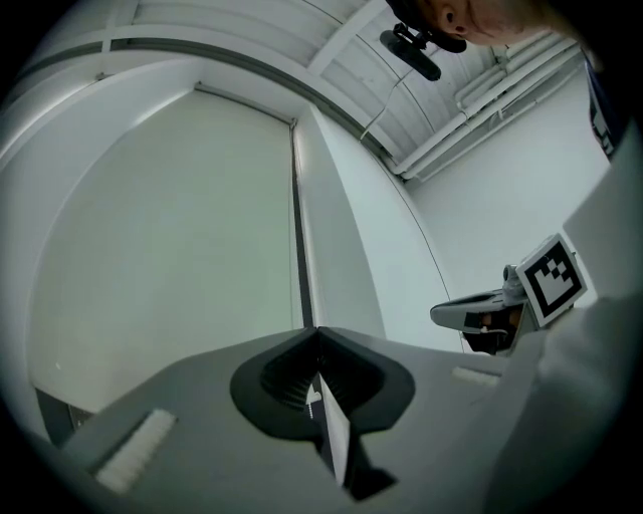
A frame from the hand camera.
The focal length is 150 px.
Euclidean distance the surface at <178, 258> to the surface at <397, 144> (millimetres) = 2049
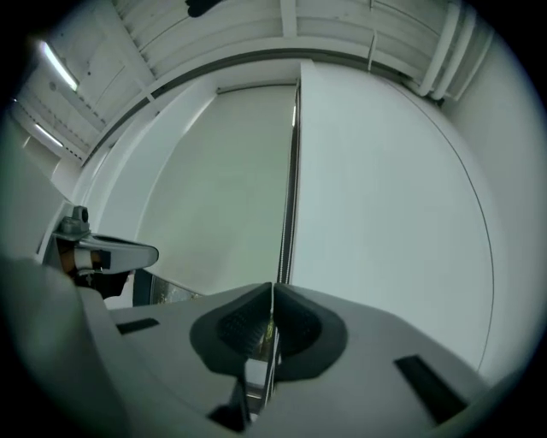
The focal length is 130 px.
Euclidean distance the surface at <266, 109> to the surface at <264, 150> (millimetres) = 382
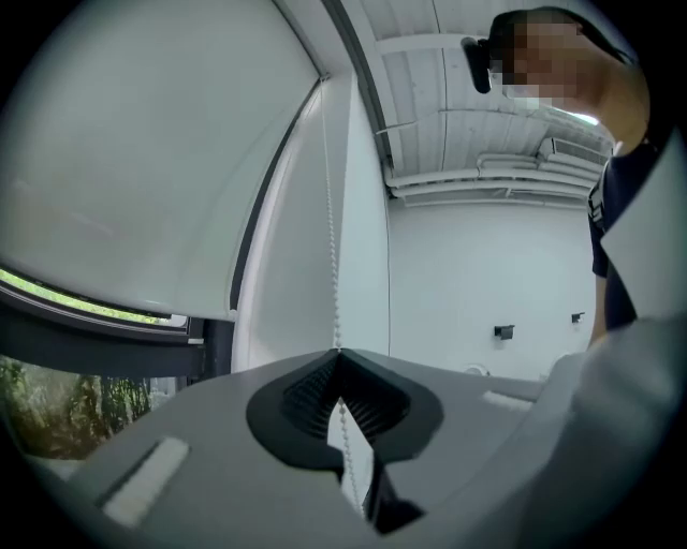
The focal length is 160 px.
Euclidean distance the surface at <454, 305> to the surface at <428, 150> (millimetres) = 1597
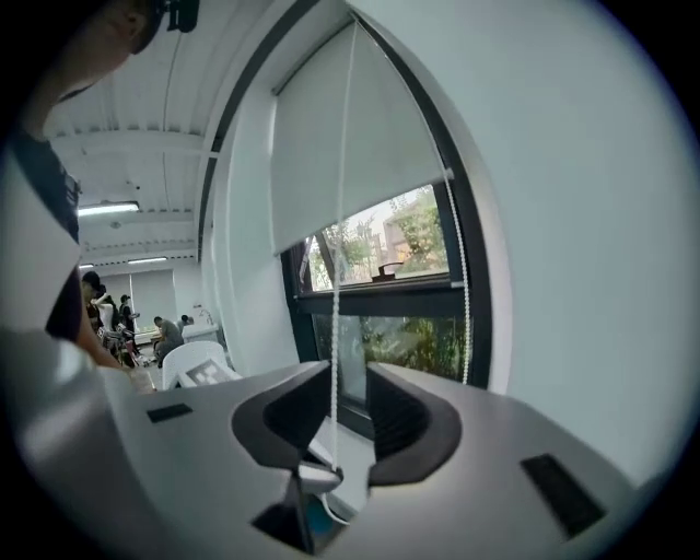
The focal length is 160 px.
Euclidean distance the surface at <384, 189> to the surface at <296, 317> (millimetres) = 680
